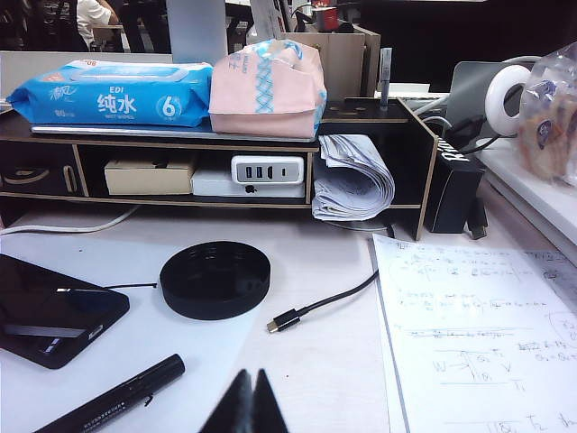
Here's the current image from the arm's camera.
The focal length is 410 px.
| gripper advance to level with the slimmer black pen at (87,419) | 8 cm |
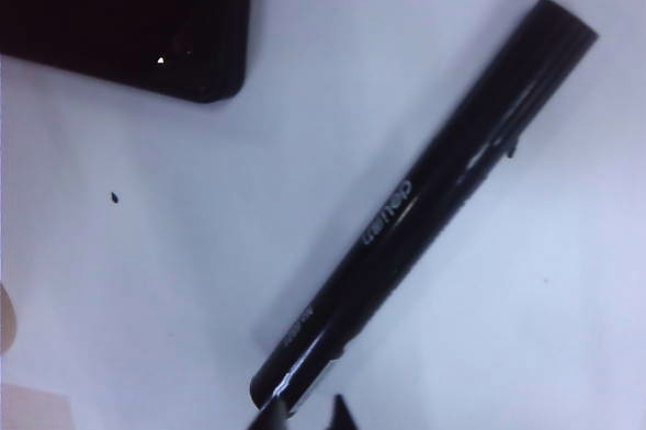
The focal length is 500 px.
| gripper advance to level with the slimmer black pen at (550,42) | 5 cm |
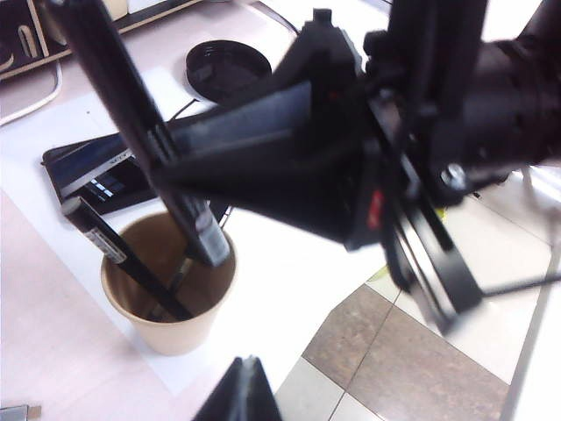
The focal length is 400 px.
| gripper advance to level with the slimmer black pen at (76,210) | 11 cm |
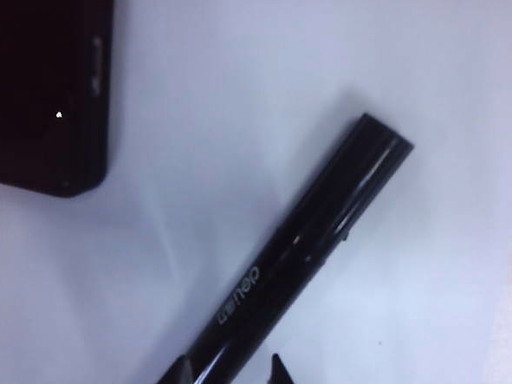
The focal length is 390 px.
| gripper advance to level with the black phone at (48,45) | 5 cm |
